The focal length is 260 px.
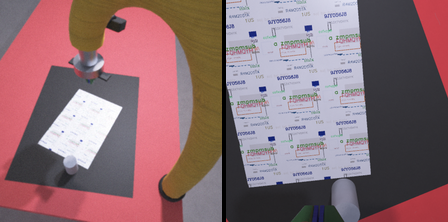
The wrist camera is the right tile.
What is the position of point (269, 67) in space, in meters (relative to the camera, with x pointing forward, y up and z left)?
(0.396, 0.066, 0.103)

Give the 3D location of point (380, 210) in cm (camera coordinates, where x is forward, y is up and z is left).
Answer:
(46.4, -17.6, -7.8)

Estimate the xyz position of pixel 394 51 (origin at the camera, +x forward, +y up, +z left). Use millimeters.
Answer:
(394, 90, -86)

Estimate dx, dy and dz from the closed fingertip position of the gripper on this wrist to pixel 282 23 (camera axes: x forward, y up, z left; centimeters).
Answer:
(24.2, 18.2, 7.1)

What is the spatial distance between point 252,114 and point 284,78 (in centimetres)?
7.7

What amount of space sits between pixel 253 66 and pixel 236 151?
0.468 feet

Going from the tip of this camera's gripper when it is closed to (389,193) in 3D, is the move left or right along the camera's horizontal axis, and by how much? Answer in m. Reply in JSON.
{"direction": "right", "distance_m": 0.102}

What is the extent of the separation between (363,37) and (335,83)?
0.264 feet

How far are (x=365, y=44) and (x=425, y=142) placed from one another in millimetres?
188

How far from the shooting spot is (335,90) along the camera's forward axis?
0.407 m

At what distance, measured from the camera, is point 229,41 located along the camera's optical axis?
385 mm

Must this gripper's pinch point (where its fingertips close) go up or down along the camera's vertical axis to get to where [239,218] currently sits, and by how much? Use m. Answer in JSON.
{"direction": "down", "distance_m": 0.135}

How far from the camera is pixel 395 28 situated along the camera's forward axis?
15.20 inches

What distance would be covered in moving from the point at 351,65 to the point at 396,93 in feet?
0.268

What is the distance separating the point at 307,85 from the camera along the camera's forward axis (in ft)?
1.326

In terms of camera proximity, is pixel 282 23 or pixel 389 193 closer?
pixel 282 23

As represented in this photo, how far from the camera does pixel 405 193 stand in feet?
1.498

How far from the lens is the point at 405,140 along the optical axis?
17.00 inches

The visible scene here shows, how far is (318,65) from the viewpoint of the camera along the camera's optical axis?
39.7cm

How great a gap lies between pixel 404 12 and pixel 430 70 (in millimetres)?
95

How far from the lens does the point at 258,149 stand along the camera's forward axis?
1.409 feet

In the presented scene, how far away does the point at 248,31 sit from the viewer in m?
0.382
